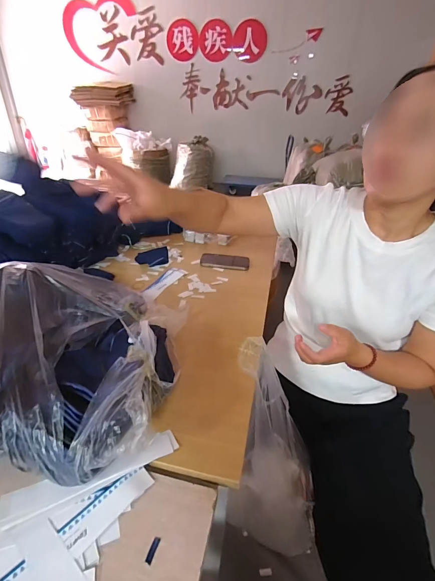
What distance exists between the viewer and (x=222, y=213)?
637 millimetres

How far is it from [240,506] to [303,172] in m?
2.17

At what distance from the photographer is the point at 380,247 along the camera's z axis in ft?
1.96

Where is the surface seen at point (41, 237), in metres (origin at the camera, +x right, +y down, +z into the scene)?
(-0.432, -0.130, 0.752)

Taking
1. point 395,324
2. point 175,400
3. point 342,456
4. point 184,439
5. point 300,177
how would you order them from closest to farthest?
point 184,439
point 175,400
point 395,324
point 342,456
point 300,177

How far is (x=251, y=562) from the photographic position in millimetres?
951

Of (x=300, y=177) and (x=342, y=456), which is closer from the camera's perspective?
(x=342, y=456)

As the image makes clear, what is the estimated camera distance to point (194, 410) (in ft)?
1.69

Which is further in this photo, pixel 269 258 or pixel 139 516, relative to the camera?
pixel 269 258

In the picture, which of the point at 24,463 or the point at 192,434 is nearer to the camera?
the point at 24,463

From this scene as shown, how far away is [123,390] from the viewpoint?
0.40 metres

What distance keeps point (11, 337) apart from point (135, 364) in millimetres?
198

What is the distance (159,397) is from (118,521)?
6.33 inches

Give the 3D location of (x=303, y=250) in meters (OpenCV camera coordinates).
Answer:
(0.190, -0.089, 0.674)

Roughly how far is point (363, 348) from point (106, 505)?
0.48 meters

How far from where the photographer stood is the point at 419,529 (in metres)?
0.57

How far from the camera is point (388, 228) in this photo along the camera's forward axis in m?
0.58

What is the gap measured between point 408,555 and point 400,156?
2.362 feet

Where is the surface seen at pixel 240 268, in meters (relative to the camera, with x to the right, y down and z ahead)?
(0.071, -0.066, 0.927)

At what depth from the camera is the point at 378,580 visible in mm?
583

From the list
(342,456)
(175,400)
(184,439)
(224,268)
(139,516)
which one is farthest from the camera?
(224,268)

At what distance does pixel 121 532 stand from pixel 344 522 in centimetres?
51.6

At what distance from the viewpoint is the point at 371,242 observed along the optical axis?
0.60 m
